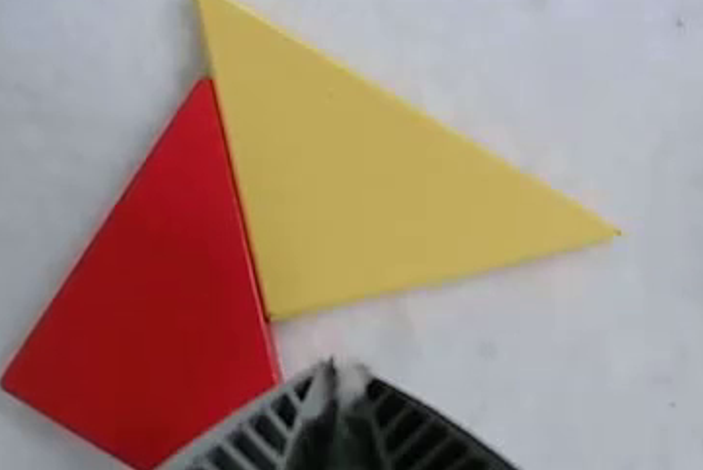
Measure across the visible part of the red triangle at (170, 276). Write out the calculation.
True span ≈ 3.6 cm
Edges: (99, 229), (271, 344)
Span in the image = √((271 − 99)² + (344 − 229)²) = 207 px
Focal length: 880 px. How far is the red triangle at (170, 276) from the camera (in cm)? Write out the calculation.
Distance = focal length × true span / span in the image = 880 × 3.6 / 207 = 15.3 cm
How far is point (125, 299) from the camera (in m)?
0.154
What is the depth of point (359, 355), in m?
0.160
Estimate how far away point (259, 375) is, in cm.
15.3
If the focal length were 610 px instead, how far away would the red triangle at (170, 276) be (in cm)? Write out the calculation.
Distance = focal length × true span / span in the image = 610 × 3.6 / 207 = 10.6 cm
